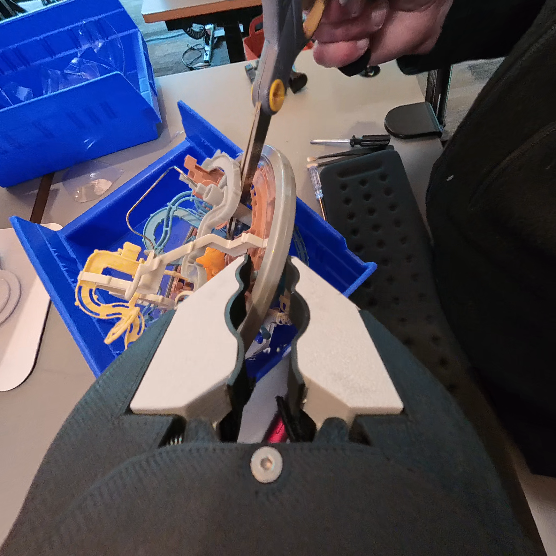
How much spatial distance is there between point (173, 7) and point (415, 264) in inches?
62.51

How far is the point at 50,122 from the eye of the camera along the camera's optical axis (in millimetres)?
338

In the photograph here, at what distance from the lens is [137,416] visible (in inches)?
2.32

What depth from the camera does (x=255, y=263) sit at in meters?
0.143

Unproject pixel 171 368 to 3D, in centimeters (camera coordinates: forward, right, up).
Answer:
(7.1, -3.0, -2.6)

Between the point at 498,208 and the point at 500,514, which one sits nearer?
the point at 500,514

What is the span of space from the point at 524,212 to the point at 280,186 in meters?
0.139

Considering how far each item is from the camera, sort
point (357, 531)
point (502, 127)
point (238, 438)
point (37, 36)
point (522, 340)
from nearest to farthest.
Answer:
point (357, 531) < point (502, 127) < point (522, 340) < point (238, 438) < point (37, 36)

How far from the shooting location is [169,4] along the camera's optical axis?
116.9 cm

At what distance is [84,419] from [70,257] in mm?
289

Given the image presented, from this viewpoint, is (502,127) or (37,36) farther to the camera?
(37,36)

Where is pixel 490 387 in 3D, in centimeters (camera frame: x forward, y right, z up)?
(22.7, 18.4, -9.5)

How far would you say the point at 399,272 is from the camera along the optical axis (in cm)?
27.5

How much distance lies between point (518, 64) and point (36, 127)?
1.638ft

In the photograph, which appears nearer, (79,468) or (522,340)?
(79,468)

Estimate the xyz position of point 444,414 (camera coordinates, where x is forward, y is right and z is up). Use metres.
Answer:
(0.062, 0.039, -0.033)

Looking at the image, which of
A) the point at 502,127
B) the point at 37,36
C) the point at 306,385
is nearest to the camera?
the point at 306,385

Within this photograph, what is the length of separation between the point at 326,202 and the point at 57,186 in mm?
416

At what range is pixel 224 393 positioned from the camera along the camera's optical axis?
6.7 centimetres

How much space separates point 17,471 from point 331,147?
21.11 inches

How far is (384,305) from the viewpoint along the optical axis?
267 mm

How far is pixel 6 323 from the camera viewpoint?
1.033ft

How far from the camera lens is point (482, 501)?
4.8cm
